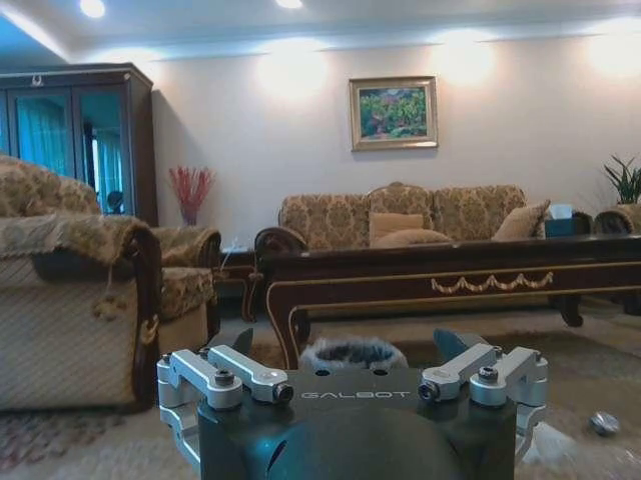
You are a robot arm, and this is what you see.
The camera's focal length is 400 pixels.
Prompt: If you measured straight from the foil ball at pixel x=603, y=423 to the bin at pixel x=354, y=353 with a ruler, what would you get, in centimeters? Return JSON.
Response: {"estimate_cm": 67.8}

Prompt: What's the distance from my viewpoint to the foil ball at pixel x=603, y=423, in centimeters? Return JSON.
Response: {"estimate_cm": 103.9}

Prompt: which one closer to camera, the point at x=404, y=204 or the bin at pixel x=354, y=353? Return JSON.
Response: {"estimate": "bin at pixel x=354, y=353"}

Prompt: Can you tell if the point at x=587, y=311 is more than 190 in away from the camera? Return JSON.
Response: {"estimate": false}

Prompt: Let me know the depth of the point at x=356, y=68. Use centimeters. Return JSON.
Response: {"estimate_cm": 373.4}

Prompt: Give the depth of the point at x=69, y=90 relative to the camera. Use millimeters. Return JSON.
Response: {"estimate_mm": 3292}

